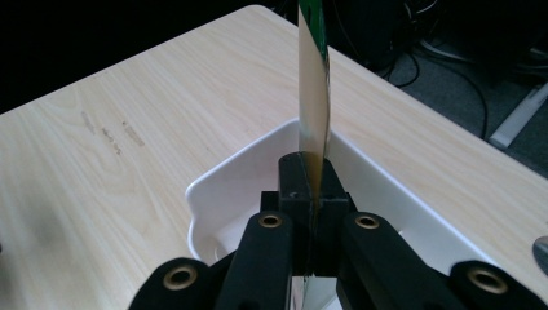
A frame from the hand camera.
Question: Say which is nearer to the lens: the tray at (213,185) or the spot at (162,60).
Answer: tray at (213,185)

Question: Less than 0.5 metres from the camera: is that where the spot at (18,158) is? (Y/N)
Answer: Y

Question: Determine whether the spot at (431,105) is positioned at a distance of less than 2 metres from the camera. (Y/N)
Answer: Y

